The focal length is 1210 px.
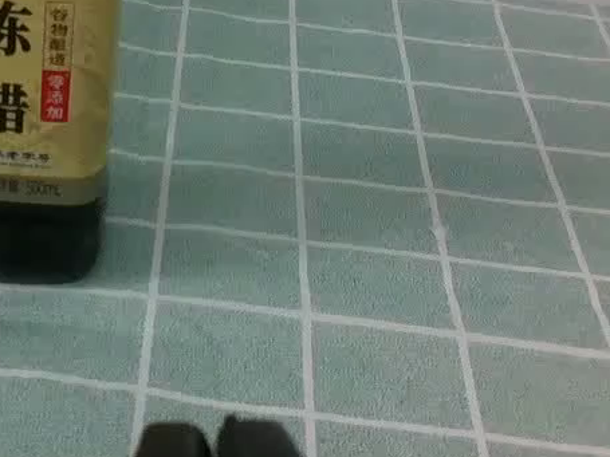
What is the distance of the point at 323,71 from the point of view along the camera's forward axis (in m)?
0.504

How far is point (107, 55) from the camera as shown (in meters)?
0.327

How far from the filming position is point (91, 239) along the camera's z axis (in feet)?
1.201

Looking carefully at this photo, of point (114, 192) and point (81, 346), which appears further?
point (114, 192)

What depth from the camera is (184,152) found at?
0.441 m

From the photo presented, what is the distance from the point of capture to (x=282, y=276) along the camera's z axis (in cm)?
39.1

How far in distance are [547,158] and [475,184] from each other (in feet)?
0.126

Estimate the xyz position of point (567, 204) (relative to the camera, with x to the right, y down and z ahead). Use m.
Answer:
(0.094, -0.009, 0.450)

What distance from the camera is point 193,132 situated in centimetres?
45.1

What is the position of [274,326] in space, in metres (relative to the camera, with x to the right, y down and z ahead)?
(-0.009, 0.030, 0.373)

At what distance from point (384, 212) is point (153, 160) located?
0.275 feet

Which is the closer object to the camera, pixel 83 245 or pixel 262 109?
pixel 83 245

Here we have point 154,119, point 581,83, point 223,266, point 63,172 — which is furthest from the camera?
point 581,83

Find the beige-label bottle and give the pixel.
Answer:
(7,30)

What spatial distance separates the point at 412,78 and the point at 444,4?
0.254ft

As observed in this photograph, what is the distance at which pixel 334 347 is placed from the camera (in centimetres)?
36.9

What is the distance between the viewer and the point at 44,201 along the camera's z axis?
0.349m

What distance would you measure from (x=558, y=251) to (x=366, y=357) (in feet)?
0.311
